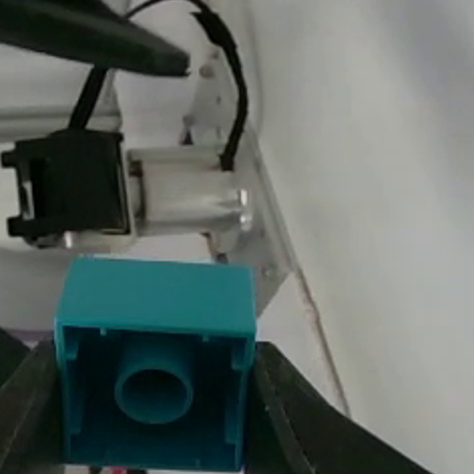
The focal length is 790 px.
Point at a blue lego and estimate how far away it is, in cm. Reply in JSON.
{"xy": [155, 338], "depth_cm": 12.9}
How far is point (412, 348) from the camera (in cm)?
39.8
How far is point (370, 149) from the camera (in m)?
0.420
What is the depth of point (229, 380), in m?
0.132
